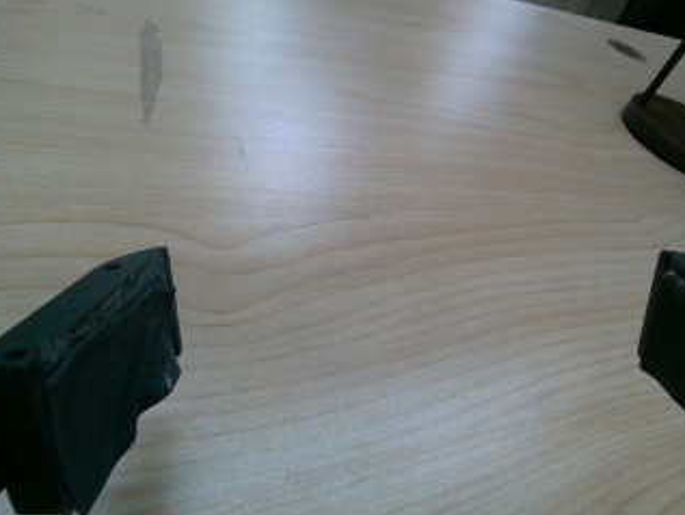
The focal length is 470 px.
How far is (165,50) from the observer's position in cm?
22.8

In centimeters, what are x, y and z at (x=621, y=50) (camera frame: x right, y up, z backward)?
(29.5, 21.8, -48.1)

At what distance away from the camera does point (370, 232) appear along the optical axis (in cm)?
17.7

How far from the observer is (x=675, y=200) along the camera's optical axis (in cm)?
26.9

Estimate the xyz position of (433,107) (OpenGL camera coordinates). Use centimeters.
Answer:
(5.2, 8.5, -26.5)

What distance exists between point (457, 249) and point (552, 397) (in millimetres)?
64

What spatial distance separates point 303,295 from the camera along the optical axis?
0.149 metres

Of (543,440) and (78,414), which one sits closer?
(78,414)

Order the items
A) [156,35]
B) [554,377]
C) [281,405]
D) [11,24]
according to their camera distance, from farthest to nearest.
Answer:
[156,35], [11,24], [554,377], [281,405]

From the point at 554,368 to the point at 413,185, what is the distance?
96 millimetres

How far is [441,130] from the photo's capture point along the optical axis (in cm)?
24.9

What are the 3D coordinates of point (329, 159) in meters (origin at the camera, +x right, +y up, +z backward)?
(-0.005, 0.042, -0.203)

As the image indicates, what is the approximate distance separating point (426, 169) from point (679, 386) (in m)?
0.154

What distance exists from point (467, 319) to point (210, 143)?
0.120 m

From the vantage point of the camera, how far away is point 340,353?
137 millimetres

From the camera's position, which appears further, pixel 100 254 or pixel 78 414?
pixel 100 254

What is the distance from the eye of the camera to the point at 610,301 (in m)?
0.187

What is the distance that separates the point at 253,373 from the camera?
0.415 feet

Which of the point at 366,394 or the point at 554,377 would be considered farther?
the point at 554,377

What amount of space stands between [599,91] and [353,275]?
0.323 m

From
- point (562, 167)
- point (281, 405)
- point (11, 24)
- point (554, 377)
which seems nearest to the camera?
point (281, 405)

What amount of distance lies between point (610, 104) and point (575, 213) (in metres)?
0.183

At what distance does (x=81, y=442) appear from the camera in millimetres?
62
